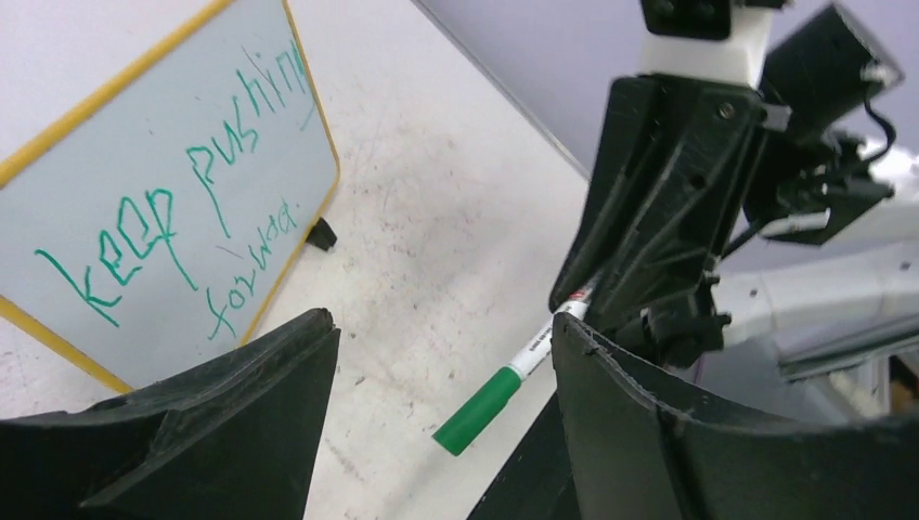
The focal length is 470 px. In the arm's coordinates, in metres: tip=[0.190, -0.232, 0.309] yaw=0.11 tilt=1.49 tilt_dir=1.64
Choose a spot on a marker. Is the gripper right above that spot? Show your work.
Marker: at (454, 436)
Spot straight below the gripper: (281, 472)
Offset right in the picture ≈ 0.020 m
Offset up in the picture ≈ -0.027 m (measured in the arm's xy plane; from this camera angle, the point appears above the landing spot)
Picture right, in the arm's axes = (cos(yaw), sin(yaw)) = (cos(0.11), sin(0.11)) = (0.994, 0.110)
Picture up, in the arm's axes = (-sin(yaw), cos(yaw)) = (-0.110, 0.994)
Move = offset right · picture right + offset up · picture up = 0.020 · (0.994, 0.110) + (-0.027) · (-0.110, 0.994) = (0.023, -0.025) m
Target = tip + move = (0.190, -0.232) + (0.023, -0.025) = (0.213, -0.257) m
Length of the move = √(0.023² + (-0.025)²) = 0.034 m
Lined up (within 0.02 m)? 0.034 ≥ 0.02, so no
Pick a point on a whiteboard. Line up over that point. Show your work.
Whiteboard: at (167, 190)
Spot straight below the gripper: (281, 472)
Offset right in the picture ≈ -0.123 m
Offset up in the picture ≈ 0.129 m
Picture right, in the arm's axes = (cos(yaw), sin(yaw)) = (cos(0.11), sin(0.11)) = (0.994, 0.110)
Picture up, in the arm's axes = (-sin(yaw), cos(yaw)) = (-0.110, 0.994)
Move = offset right · picture right + offset up · picture up = -0.123 · (0.994, 0.110) + 0.129 · (-0.110, 0.994) = (-0.136, 0.115) m
Target = tip + move = (0.190, -0.232) + (-0.136, 0.115) = (0.054, -0.117) m
Length of the move = √((-0.136)² + 0.115²) = 0.178 m
Lined up to begin with (within 0.02 m)? 0.178 ≥ 0.02, so no
